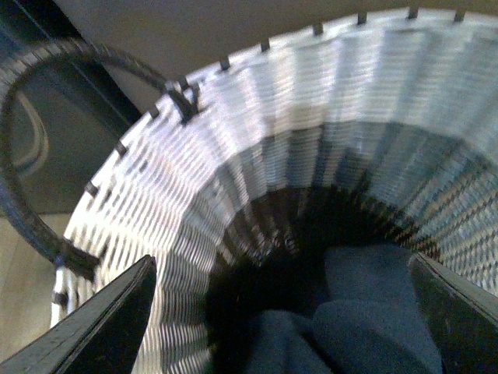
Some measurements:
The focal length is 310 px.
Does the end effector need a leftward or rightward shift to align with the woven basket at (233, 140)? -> Left
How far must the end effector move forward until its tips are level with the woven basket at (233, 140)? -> Roughly 0.23 meters
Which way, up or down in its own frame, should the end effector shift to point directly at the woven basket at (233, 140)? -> Down
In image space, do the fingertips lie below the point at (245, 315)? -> No
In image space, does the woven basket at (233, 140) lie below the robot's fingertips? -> No
